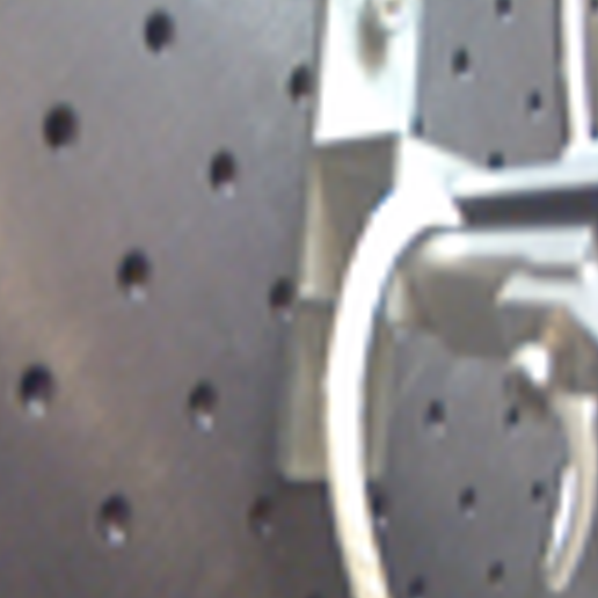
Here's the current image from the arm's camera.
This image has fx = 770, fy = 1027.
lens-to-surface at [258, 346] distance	6.2in
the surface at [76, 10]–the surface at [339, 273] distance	2.7in
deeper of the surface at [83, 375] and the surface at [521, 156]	the surface at [521, 156]
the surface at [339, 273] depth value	6.5in
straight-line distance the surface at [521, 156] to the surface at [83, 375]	5.3in
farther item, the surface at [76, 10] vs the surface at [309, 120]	the surface at [309, 120]
